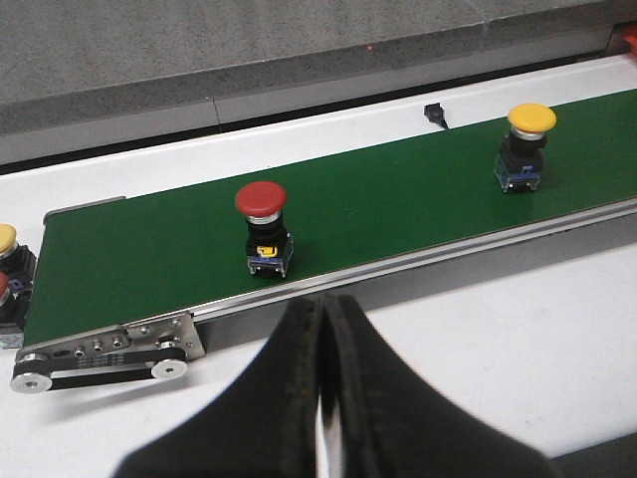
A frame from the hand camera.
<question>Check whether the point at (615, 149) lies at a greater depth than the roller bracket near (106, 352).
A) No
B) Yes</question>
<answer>B) Yes</answer>
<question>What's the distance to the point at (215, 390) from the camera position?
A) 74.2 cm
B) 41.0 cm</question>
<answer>B) 41.0 cm</answer>
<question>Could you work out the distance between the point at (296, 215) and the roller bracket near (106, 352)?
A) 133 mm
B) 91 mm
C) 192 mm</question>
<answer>C) 192 mm</answer>
